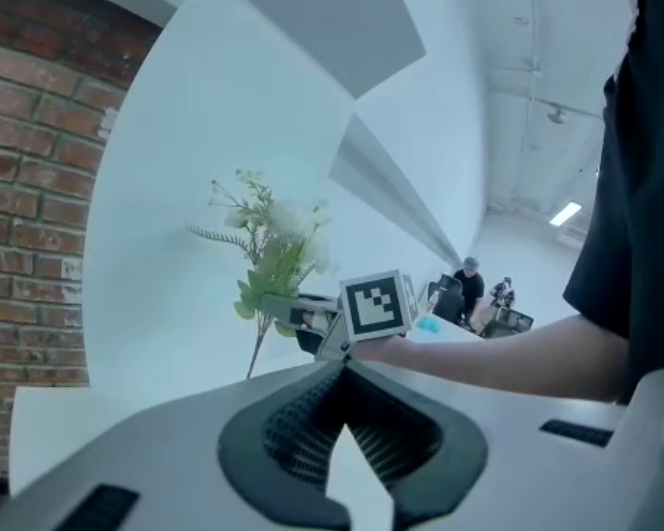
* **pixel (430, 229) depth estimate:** 5.1 ft
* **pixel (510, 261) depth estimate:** 10.4 ft
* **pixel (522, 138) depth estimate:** 5.3 ft
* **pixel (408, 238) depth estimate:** 4.5 ft
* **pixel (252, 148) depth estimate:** 1.1 ft
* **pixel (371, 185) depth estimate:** 2.9 ft
